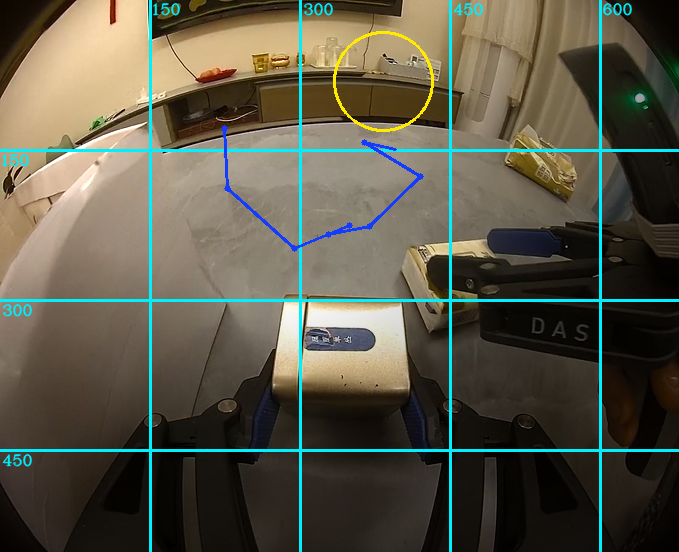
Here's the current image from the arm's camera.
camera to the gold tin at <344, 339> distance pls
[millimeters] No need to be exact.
91
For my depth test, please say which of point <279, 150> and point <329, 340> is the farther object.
point <279, 150>
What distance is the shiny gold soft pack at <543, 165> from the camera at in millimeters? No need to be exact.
287
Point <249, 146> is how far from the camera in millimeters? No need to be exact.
306
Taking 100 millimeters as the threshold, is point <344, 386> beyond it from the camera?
Nope
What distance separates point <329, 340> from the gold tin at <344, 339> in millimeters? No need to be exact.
5
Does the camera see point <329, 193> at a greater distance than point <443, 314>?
Yep
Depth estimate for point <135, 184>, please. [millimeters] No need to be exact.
63
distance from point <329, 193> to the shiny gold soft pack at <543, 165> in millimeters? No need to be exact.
355
